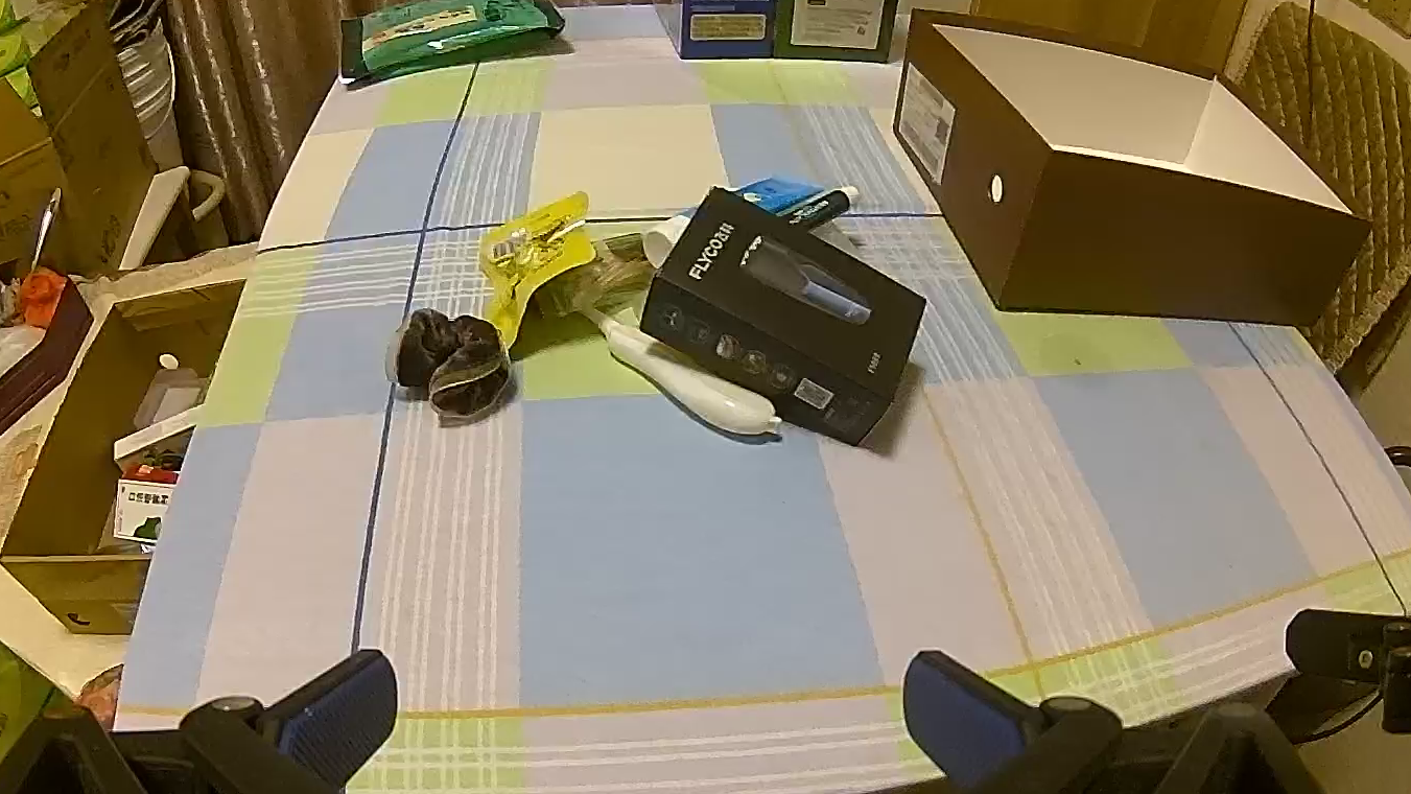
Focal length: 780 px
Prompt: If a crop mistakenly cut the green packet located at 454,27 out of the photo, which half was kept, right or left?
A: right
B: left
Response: A

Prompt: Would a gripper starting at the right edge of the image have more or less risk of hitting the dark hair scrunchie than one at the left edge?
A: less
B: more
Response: A

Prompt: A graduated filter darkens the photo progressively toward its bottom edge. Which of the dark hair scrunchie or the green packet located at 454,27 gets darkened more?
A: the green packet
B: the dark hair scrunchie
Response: B

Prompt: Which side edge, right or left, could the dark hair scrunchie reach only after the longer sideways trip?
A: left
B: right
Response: B

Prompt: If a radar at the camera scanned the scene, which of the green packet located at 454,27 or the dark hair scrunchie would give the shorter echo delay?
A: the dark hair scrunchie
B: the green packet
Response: A

